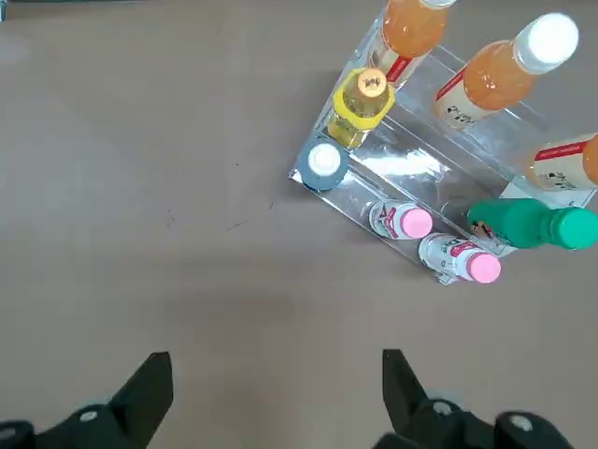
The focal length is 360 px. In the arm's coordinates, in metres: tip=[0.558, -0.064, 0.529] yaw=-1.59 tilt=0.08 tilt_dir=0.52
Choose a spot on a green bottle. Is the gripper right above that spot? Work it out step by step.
Green bottle: pixel (521, 222)
Spot straight below the gripper: (308, 242)
Error right in the picture: about 0.264 m
Error up in the picture: about 0.044 m
Picture right, in the arm's axes = (cos(yaw), sin(yaw)) = (cos(-1.59), sin(-1.59)) = (-0.019, -1.000)
Picture up, in the arm's axes = (-sin(yaw), cos(yaw)) = (1.000, -0.019)
Move = error right * picture right + error up * picture up = 0.264 * (-0.019, -1.000) + 0.044 * (1.000, -0.019) = (0.039, -0.265) m
New position = tip + move = (0.558, -0.064) + (0.039, -0.265) = (0.597, -0.329) m
Distance to move = sqrt(0.039^2 + (-0.265)^2) = 0.268 m
Lined up (within 0.02 m)? 0.268 >= 0.02, so no
